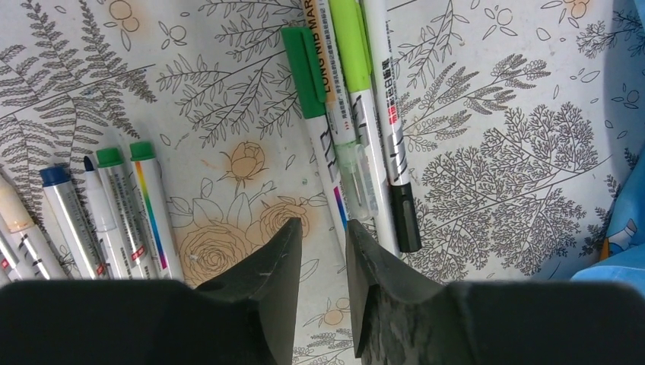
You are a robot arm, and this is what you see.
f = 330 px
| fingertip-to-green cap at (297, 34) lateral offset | 1.2 centimetres to the left |
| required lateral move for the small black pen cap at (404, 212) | right |
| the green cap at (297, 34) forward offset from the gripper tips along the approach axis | 6.1 centimetres |
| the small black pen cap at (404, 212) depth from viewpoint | 17.1 centimetres |
